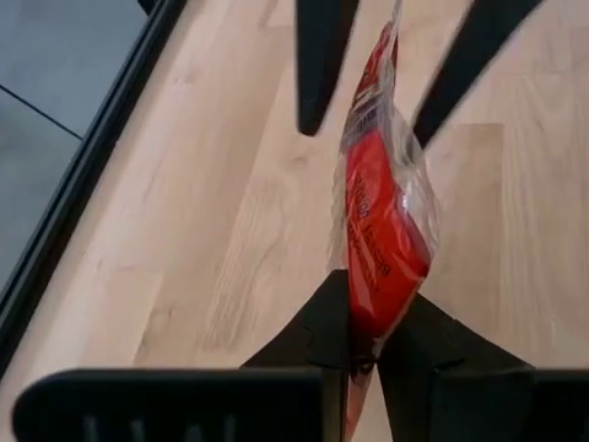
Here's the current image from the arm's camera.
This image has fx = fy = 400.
<question>Is point (x=587, y=188) less than 20 in away from where the picture was taken? (yes/no)</question>
<answer>Yes.</answer>
<question>Is point (x=103, y=337) less than 30 in away from where the picture was taken? (yes/no)</question>
<answer>Yes.</answer>
<question>Is point (x=125, y=228) less than 17 in away from where the picture was taken? (yes/no)</question>
<answer>Yes.</answer>
<question>Is point (x=377, y=220) less than 1.9 in away from where the picture was taken? (yes/no)</question>
<answer>No.</answer>
<question>Is point (x=249, y=340) less than 18 in away from where the picture was taken? (yes/no)</question>
<answer>Yes.</answer>
<question>Is point (x=183, y=278) less than 5 in away from where the picture was taken? (yes/no)</question>
<answer>No.</answer>
<question>How far into the scene is point (x=86, y=257), counting from the camera? Answer in a sentence.</question>
<answer>Relative to the camera, point (x=86, y=257) sits at a depth of 13.7 in.</answer>
